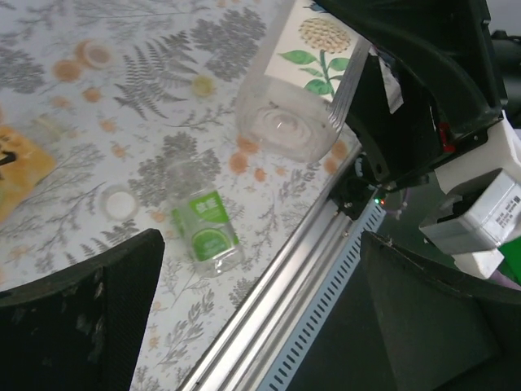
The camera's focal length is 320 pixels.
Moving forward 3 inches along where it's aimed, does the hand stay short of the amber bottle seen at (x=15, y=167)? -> yes
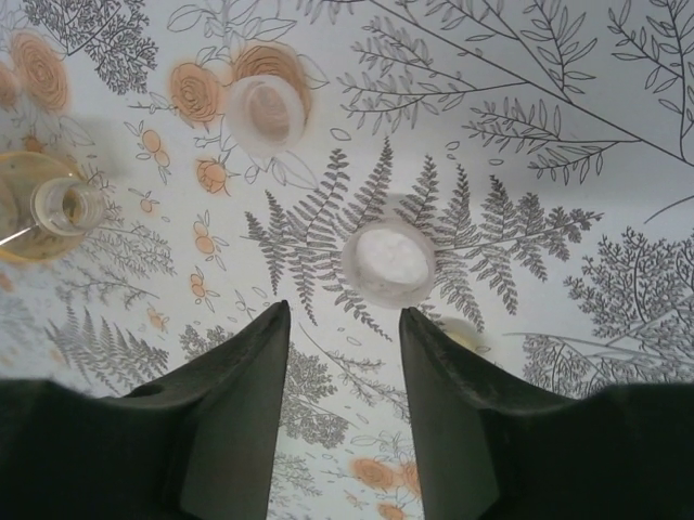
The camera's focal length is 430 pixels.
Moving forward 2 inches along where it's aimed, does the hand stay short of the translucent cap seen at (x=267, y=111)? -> yes
